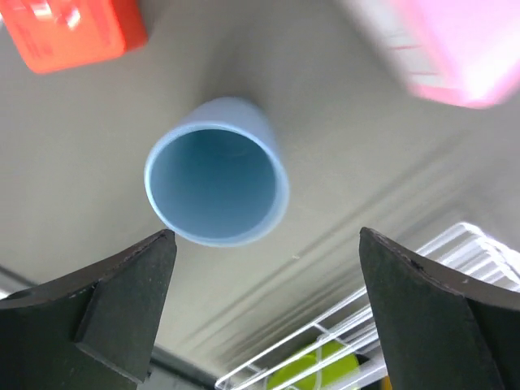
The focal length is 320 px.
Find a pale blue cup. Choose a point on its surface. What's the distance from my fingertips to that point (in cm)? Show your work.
Where the fingertips would meet: at (266, 236), depth ≈ 14.9 cm
Pale blue cup: at (217, 183), depth ≈ 24.8 cm
Forward = object depth - fingertip depth = 24.8 - 14.9 = 9.9 cm
Right of the fingertips ≈ -3.7 cm
Down from the fingertips ≈ -2.9 cm
Distance = √(forward² + right² + down²) = √(9.9² + (-3.7)² + (-2.9)²) = 11.0 cm
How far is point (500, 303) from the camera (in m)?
0.064
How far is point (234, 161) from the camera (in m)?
0.282
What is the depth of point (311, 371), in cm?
35.2
